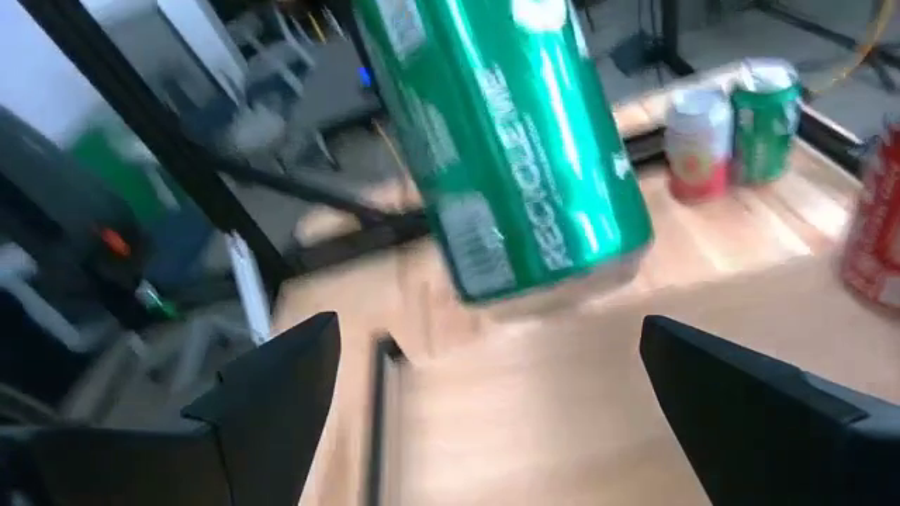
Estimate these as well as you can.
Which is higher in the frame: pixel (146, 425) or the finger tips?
In the frame, the finger tips appear higher than pixel (146, 425).
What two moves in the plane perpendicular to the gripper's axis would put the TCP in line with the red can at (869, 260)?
Shift 7.9 inches to the right and 1.2 inches down.
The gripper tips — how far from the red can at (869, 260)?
Distance is 9.2 inches.
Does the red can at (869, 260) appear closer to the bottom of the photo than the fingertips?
No.
